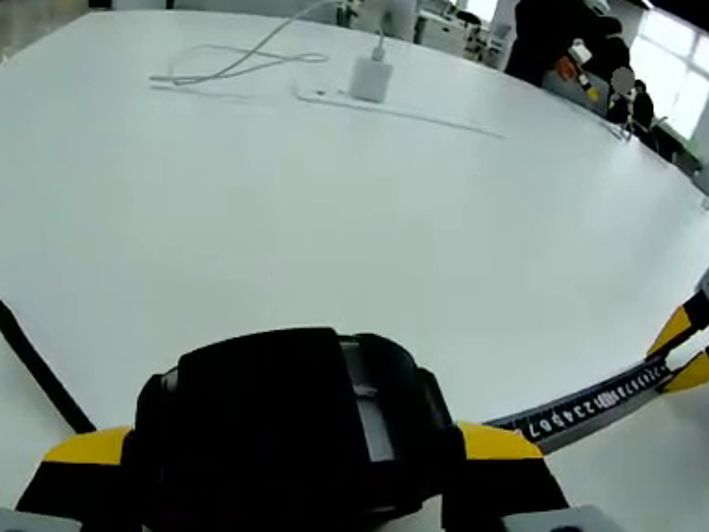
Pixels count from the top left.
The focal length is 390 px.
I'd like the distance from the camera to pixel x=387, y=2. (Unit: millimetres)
~2074 millimeters

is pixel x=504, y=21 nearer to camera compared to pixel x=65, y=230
no

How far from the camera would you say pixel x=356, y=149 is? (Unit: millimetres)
~349 millimeters

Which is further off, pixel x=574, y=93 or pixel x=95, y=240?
pixel x=574, y=93

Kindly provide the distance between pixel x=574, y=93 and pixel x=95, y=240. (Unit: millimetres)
~1540 millimeters

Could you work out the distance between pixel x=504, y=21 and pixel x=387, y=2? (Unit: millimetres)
~3886 millimeters

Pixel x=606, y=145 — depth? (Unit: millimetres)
~843 millimeters

